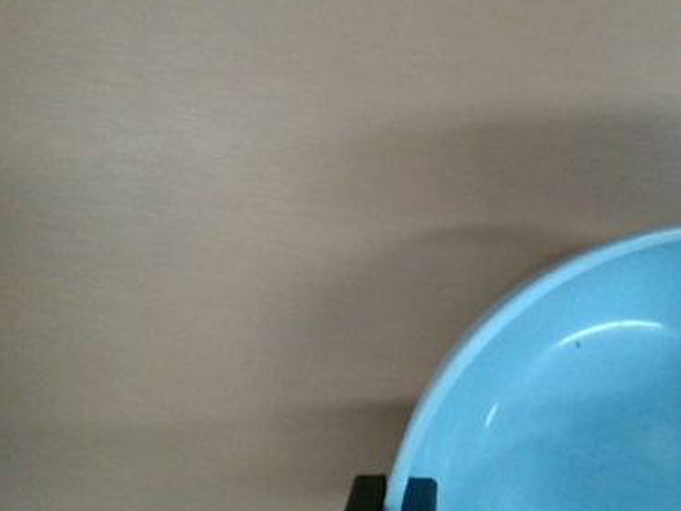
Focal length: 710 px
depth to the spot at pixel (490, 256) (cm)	20
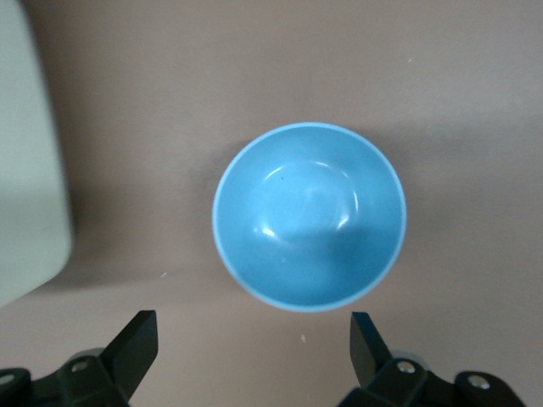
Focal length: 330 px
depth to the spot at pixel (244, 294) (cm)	30
